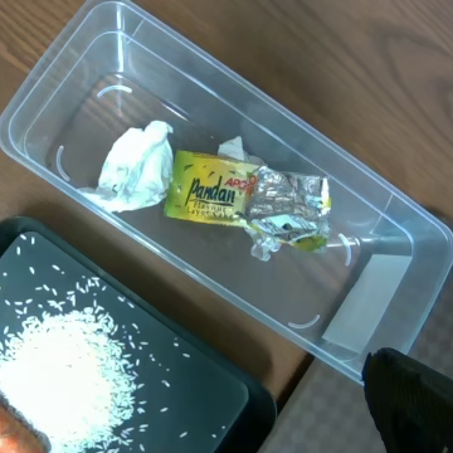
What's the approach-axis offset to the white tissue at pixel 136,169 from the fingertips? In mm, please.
242 mm
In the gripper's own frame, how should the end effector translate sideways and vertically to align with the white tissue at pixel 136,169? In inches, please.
left: 1.1 in / down: 1.2 in
